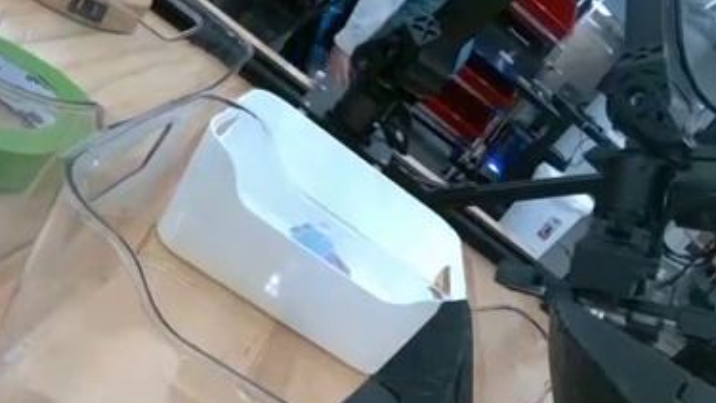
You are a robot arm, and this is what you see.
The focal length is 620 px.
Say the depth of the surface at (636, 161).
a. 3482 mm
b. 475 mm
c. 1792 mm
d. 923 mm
b
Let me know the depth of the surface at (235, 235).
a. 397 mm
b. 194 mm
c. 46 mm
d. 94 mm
a
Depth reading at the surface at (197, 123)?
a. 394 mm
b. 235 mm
a
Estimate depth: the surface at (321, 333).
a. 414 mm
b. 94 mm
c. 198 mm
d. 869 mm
a
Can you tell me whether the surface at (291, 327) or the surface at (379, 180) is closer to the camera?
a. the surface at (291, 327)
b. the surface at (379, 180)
a
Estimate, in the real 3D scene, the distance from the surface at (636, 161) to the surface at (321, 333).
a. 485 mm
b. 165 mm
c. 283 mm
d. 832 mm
c
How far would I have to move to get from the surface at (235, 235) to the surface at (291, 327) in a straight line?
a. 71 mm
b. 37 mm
a
